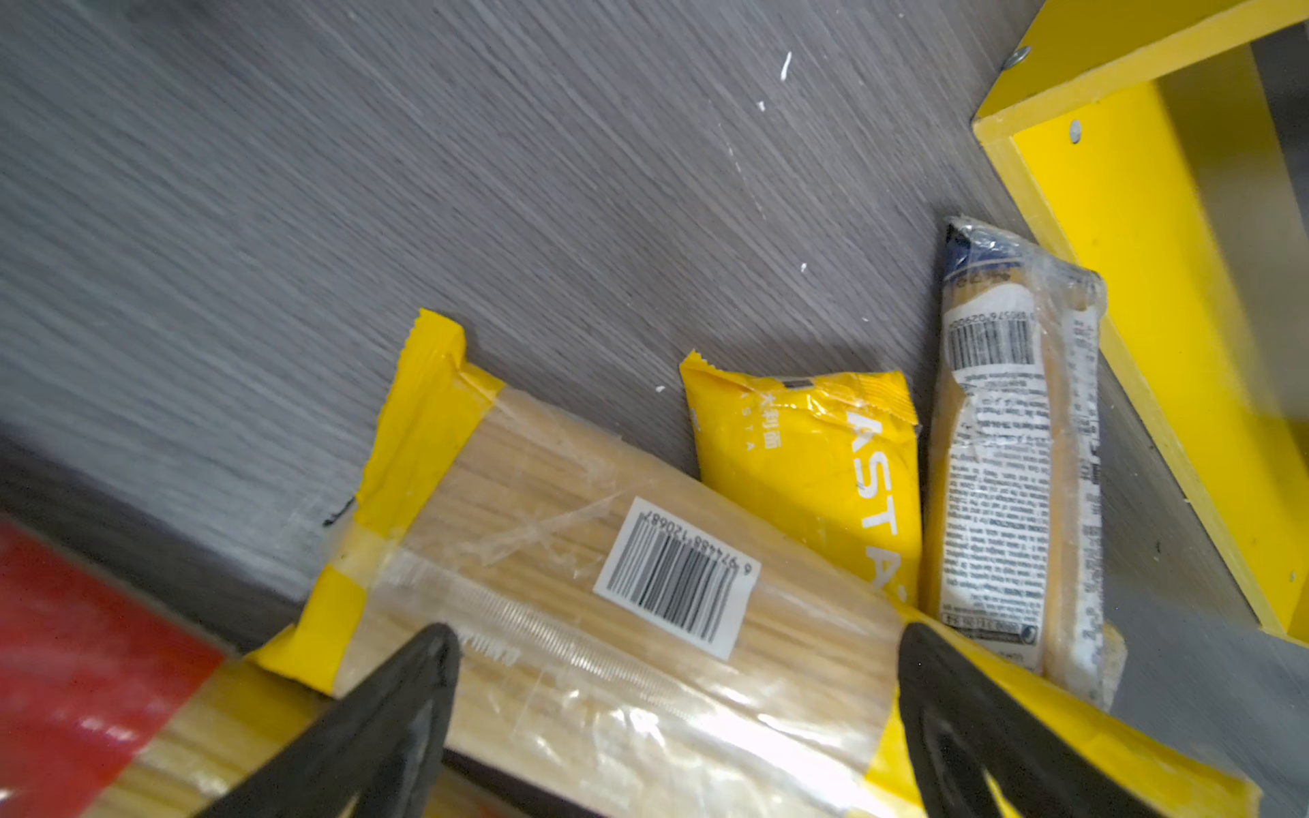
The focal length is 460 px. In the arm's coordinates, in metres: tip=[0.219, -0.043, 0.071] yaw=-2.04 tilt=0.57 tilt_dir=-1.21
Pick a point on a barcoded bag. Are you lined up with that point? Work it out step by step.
Barcoded bag: pixel (566, 539)
Where the gripper would land: (627, 598)
Offset right in the image: about -0.014 m
Offset up in the image: about 0.015 m
Image right, in the arm's axes = (cos(yaw), sin(yaw)) = (cos(-2.04), sin(-2.04)) = (-0.452, -0.892)
Image up, in the arm's axes = (-sin(yaw), cos(yaw)) = (0.892, -0.452)
Move = offset right * image right + offset up * image up = -0.014 * (-0.452, -0.892) + 0.015 * (0.892, -0.452) = (0.020, 0.006) m
New position = tip + move = (0.219, -0.043) + (0.020, 0.006) = (0.239, -0.037) m
Distance to move = sqrt(0.020^2 + 0.006^2) = 0.021 m
Lined up (within 0.02 m)? 0.021 >= 0.02, so no
